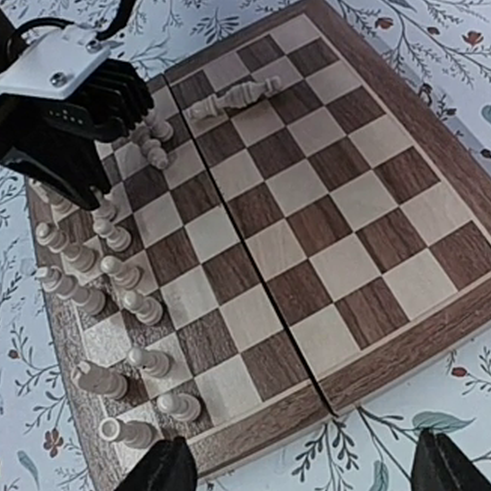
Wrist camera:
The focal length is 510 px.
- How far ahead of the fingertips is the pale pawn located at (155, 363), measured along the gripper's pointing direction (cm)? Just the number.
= 14.0
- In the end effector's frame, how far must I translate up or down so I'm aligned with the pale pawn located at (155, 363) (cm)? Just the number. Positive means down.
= 10.8
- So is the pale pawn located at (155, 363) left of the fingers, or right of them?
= left
